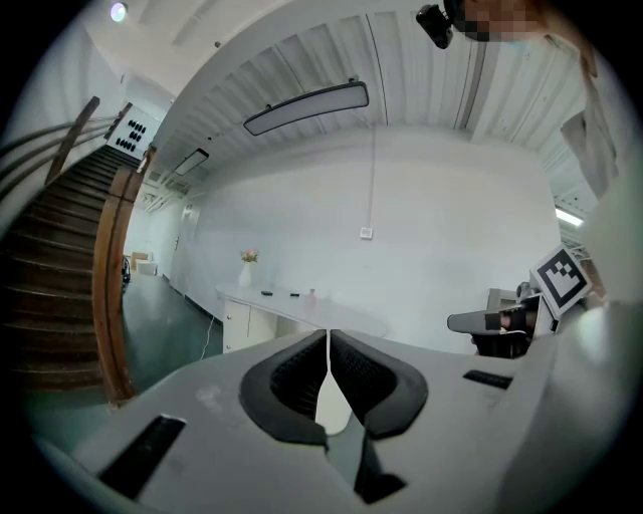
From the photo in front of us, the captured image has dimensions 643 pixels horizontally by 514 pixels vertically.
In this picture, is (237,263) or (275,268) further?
(237,263)

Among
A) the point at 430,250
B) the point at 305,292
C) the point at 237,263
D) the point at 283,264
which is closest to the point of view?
the point at 430,250

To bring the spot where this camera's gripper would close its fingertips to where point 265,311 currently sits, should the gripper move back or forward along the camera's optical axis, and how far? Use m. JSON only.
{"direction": "forward", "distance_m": 0.806}

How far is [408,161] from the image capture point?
3.590 feet

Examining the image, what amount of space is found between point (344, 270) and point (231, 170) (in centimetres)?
247.2

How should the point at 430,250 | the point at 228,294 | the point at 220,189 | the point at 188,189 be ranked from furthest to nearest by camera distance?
1. the point at 188,189
2. the point at 220,189
3. the point at 430,250
4. the point at 228,294

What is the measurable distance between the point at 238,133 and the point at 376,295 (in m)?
2.482

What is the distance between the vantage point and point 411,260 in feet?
3.294

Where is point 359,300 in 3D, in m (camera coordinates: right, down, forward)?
(0.263, 0.333, 1.100)

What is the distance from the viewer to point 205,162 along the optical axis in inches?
82.62

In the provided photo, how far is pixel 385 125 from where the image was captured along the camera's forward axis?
1217 mm

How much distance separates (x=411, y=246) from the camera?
101.6 centimetres

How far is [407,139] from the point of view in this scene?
1.117 meters

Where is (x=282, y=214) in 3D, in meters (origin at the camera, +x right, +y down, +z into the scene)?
(-0.424, -0.434, 1.495)

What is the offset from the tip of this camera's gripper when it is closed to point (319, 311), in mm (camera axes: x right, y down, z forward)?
(-33, 270, 744)

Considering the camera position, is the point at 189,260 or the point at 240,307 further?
the point at 189,260

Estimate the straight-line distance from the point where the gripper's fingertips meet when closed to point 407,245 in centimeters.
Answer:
110.5

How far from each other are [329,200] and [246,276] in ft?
3.126

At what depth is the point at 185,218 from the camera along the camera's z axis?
2598 mm

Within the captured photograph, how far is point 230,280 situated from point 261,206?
0.973 metres

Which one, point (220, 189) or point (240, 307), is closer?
point (240, 307)

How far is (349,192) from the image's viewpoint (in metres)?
1.260

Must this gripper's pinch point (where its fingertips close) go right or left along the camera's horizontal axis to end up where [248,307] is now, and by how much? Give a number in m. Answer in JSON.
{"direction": "left", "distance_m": 0.474}

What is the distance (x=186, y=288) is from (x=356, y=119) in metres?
3.596

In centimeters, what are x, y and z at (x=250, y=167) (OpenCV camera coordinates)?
(-106.1, -129.4, 187.9)

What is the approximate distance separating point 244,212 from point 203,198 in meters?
1.544

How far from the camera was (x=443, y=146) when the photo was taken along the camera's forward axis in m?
0.979
